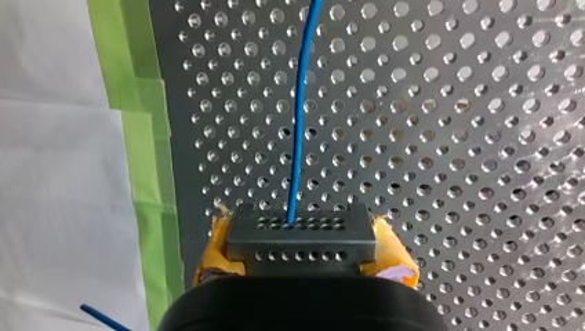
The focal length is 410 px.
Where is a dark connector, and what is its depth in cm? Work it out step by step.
Location: (301, 232)
Opposite edges: (228, 239), (374, 239)
Apparent span = 374 − 228 = 146 px
Actual span ≈ 4.0 cm
Depth = focal length × actual span ÷ apparent span = 410 × 4.0 ÷ 146 = 11.2 cm
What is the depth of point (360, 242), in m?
0.113
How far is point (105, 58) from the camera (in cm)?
31.8
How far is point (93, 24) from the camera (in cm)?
31.0
